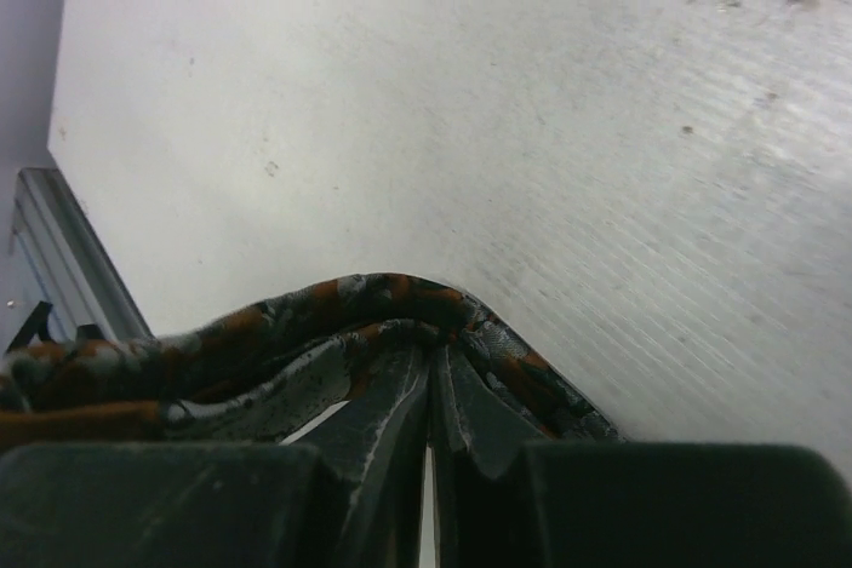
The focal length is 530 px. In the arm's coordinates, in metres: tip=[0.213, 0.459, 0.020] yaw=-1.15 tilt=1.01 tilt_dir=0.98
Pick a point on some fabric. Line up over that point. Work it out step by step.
Fabric: at (238, 380)
Going straight down, the gripper lands at: (429, 354)
Offset right in the image: about -0.002 m
Offset up in the image: about 0.002 m
Image right, in the arm's axes = (cos(yaw), sin(yaw)) = (cos(-1.15), sin(-1.15)) = (0.408, -0.913)
Image up, in the arm's axes = (-sin(yaw), cos(yaw)) = (0.913, 0.408)
Move = offset right * image right + offset up * image up = -0.002 * (0.408, -0.913) + 0.002 * (0.913, 0.408) = (0.001, 0.003) m
Target = tip + move = (0.213, 0.459) + (0.001, 0.003) = (0.214, 0.462) m
Length of the move = sqrt(0.001^2 + 0.003^2) = 0.003 m
Lined up before moving (within 0.02 m)? 0.003 < 0.02, so yes
